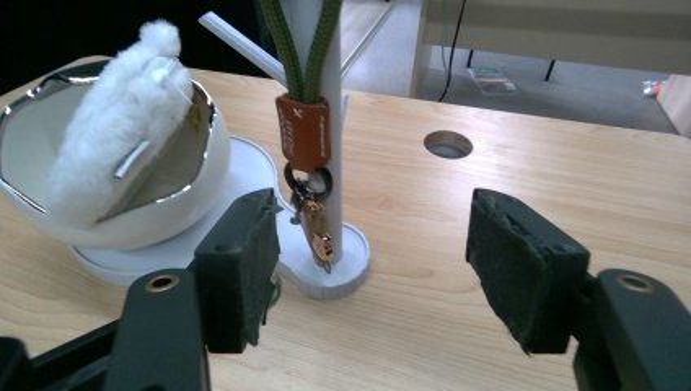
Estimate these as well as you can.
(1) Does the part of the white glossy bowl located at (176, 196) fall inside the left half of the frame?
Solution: yes
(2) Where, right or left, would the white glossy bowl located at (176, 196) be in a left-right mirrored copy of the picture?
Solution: right
